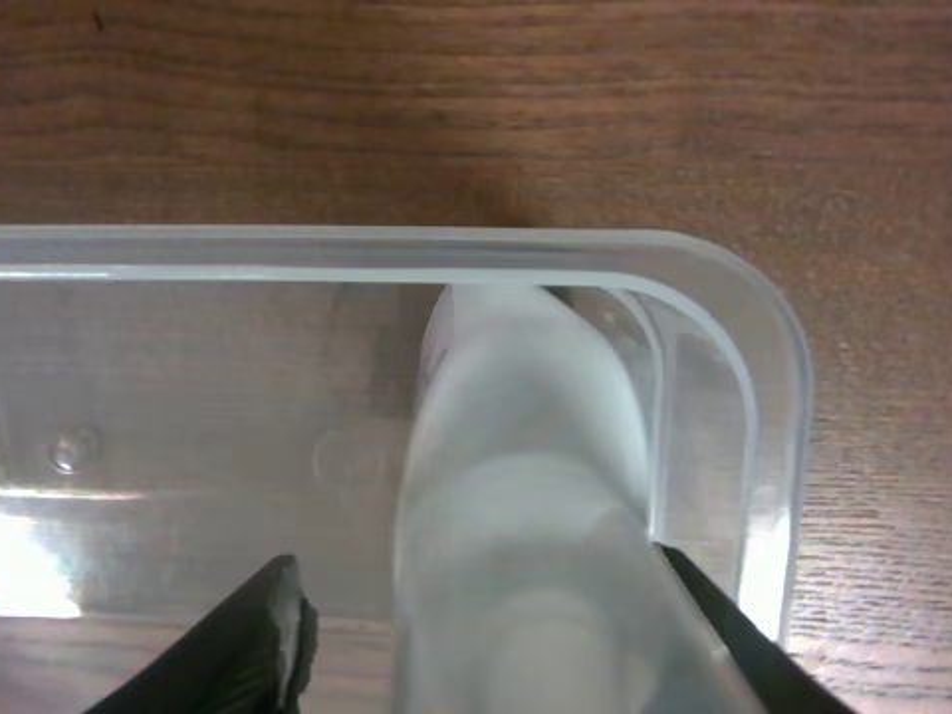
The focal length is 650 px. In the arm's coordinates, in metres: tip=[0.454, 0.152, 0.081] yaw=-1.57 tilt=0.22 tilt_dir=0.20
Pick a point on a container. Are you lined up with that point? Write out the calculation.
Container: at (118, 393)
Where the gripper would land: (464, 413)
Gap right in the image ≈ -0.101 m
Gap up in the image ≈ 0.003 m
Image right, in the arm's axes = (cos(yaw), sin(yaw)) = (cos(-1.57), sin(-1.57)) = (0.001, -1.000)
Image up, in the arm's axes = (-sin(yaw), cos(yaw)) = (1.000, 0.001)
Move = gap right × image right + gap up × image up = -0.101 × (0.001, -1.000) + 0.003 × (1.000, 0.001) = (0.003, 0.101) m
Goal = tip + move = (0.454, 0.152) + (0.003, 0.101) = (0.457, 0.253) m
Length of the move = √(0.003² + 0.101²) = 0.101 m
Lined up (within 0.02 m)? 0.101 ≥ 0.02, so no
